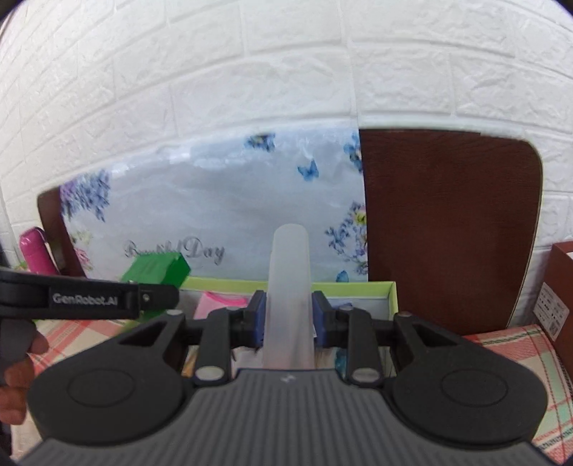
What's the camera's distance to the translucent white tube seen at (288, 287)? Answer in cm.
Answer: 13.4
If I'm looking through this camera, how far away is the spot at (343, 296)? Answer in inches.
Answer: 10.6
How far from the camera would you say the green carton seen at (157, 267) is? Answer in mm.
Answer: 194
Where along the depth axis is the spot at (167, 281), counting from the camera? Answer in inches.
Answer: 7.2
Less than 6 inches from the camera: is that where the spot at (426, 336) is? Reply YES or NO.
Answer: YES.
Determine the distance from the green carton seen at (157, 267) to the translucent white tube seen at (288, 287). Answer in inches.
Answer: 4.8
